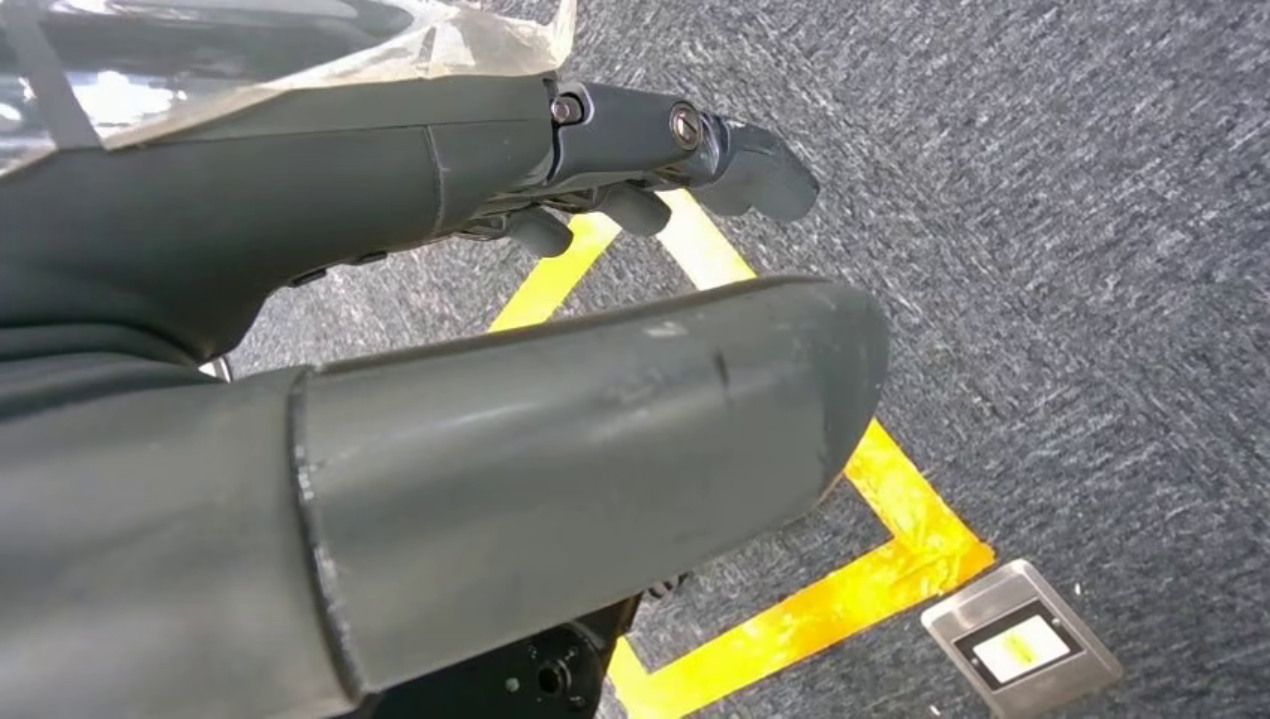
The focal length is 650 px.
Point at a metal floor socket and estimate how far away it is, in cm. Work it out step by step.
Pixel: (1029, 655)
Edges: (972, 684), (1070, 607)
Size in the image = √((1070 - 972)² + (684 - 607)²) = 125 px
True size ≈ 11.6 cm
Distance from the camera = focal length · true size / size in the image = 650 · 11.6 / 125 = 60.3 cm
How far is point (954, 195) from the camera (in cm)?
55.9
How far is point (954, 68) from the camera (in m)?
0.545
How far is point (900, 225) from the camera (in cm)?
58.8
